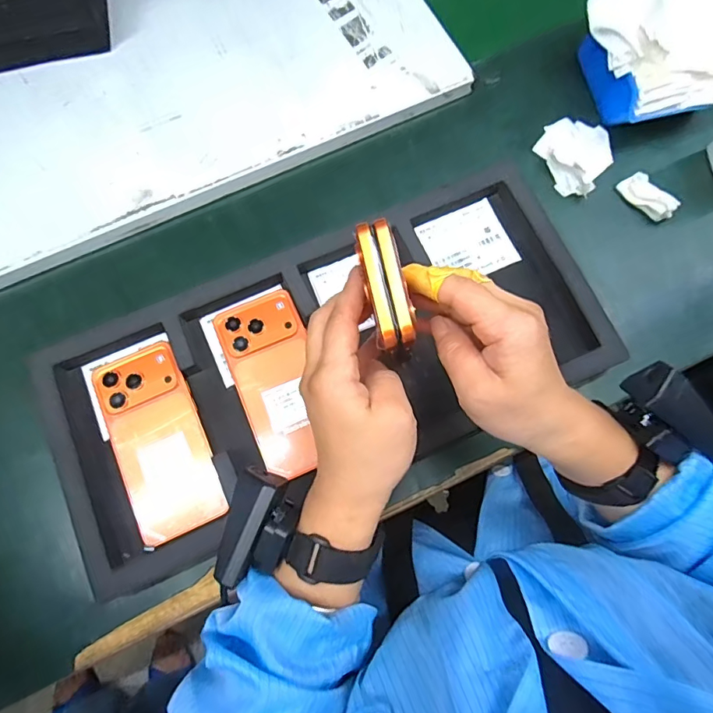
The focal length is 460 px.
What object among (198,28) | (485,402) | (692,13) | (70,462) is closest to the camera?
(485,402)

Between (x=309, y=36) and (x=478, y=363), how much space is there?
438 mm

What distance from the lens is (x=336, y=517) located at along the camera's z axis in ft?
0.919

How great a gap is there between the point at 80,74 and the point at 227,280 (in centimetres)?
30.3

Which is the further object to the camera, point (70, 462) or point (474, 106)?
point (474, 106)

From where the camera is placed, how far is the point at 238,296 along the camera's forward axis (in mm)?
431

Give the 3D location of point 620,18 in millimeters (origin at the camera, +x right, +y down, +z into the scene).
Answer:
(244, -314, 432)

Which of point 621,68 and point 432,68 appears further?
point 432,68

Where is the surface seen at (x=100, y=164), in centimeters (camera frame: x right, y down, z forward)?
(-25.9, -19.4, 46.4)

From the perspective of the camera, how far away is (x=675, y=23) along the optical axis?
43.2 cm

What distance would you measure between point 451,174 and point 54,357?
0.420 meters

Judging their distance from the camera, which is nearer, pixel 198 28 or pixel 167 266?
pixel 167 266

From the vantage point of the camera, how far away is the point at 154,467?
15.49 inches

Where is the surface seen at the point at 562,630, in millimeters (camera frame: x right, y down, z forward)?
(113, 150, 257)

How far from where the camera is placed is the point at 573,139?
0.485 meters

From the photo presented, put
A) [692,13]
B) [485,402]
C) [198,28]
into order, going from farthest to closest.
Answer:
[198,28] > [692,13] > [485,402]

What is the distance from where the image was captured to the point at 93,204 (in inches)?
17.82

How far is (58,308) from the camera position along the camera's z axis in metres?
0.441

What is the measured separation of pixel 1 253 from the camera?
439mm

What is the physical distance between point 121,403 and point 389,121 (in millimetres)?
381

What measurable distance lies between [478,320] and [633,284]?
284 millimetres

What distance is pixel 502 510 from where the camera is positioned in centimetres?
47.2

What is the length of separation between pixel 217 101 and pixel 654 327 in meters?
0.498
